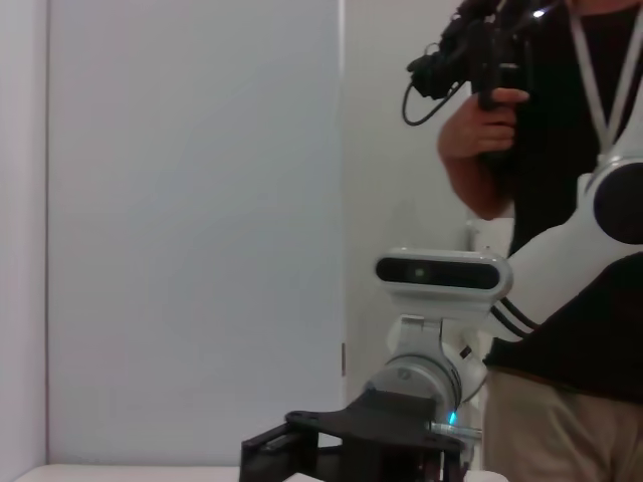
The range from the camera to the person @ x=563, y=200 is 78.2 centimetres.
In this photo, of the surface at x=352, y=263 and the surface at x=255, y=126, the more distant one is the surface at x=352, y=263.
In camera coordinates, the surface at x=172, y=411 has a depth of 79.1 centimetres.
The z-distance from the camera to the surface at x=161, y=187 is 78.3 centimetres.
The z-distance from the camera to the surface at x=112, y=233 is 78.9 centimetres.
